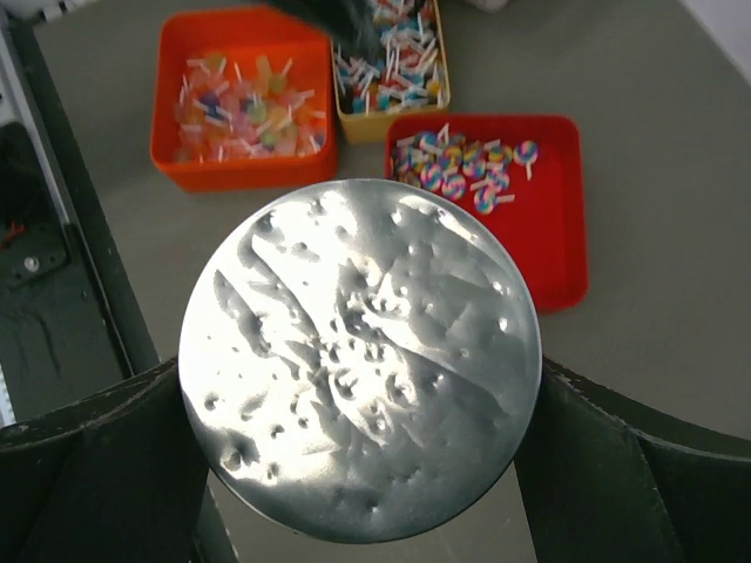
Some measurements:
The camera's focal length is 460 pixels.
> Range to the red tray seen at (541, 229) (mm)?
Close to 471 mm.
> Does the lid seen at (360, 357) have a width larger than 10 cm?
No.
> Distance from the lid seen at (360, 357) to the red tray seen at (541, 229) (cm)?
Around 41 cm.
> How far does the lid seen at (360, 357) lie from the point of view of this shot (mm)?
I'd estimate 102 mm.
